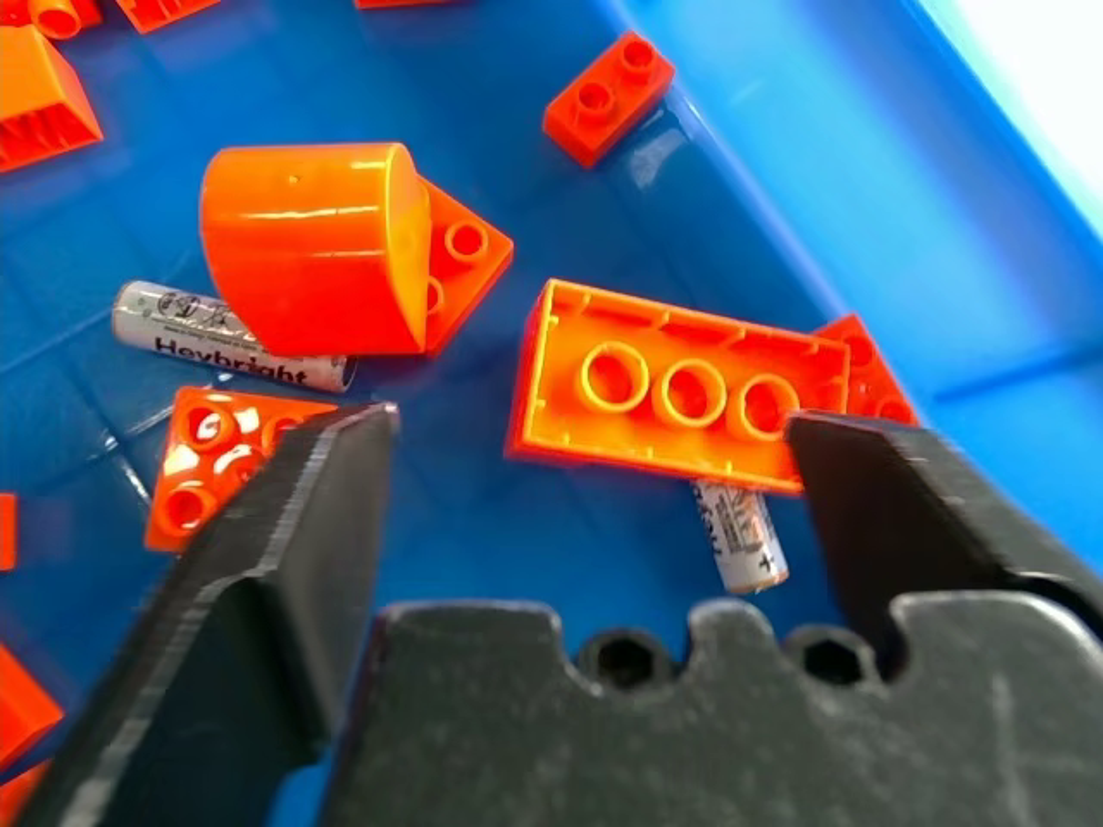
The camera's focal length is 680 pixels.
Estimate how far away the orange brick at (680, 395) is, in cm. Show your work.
Real size ≈ 3.2 cm
Opposite edges: (669, 473), (693, 313)
Size in pixels = √((693 − 669)² + (473 − 313)²) = 162 px
Distance from the camera = focal length × real size ÷ size in pixels = 680 × 3.2 ÷ 162 = 13.4 cm
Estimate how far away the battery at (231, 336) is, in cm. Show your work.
Real size ≈ 5.0 cm
Opposite edges: (113, 306), (353, 368)
Size in pixels = √((353 − 113)² + (368 − 306)²) = 248 px
Distance from the camera = focal length × real size ÷ size in pixels = 680 × 5.0 ÷ 248 = 13.7 cm
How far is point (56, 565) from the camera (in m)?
0.14
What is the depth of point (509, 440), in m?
0.14
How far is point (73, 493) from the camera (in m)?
0.14
